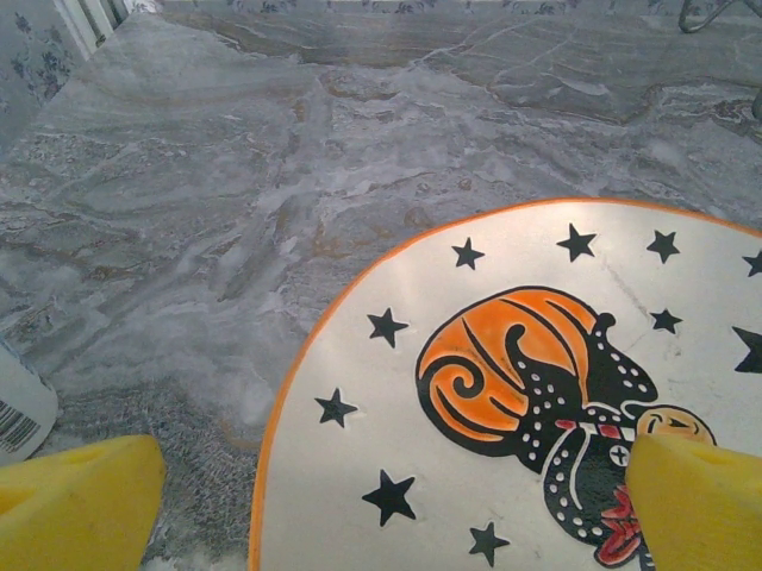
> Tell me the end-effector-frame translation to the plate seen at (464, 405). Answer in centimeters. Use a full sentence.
The hand-frame displacement from the fingertips to the plate seen at (464, 405) is 2.4 centimeters to the right, 2.9 centimeters down and 5.3 centimeters forward.
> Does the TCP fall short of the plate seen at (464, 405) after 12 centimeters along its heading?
No.
